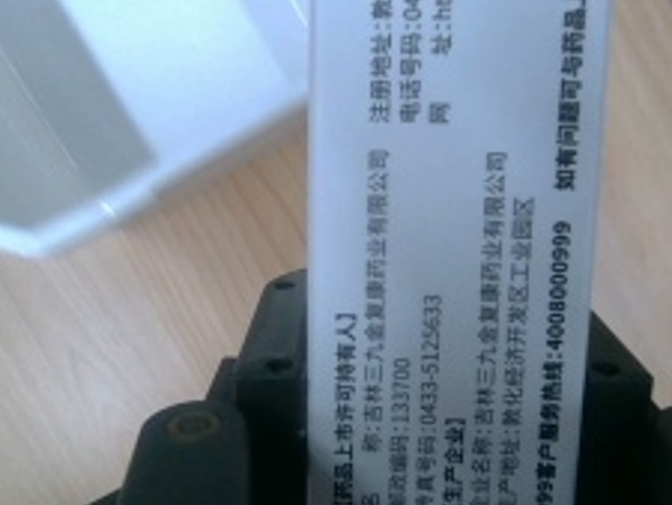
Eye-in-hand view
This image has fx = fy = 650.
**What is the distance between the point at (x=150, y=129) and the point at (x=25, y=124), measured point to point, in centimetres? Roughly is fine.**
About 6 cm.

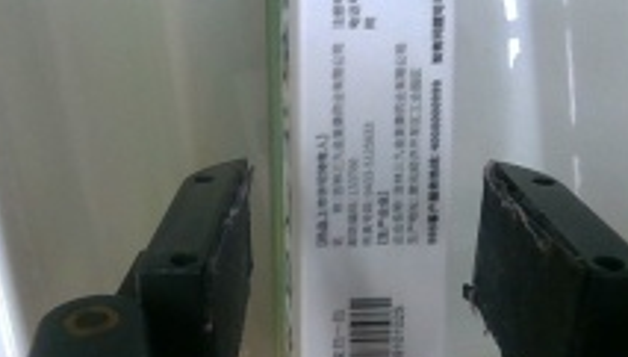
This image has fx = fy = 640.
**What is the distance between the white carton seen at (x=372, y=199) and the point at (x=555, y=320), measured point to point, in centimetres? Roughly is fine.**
About 3 cm.

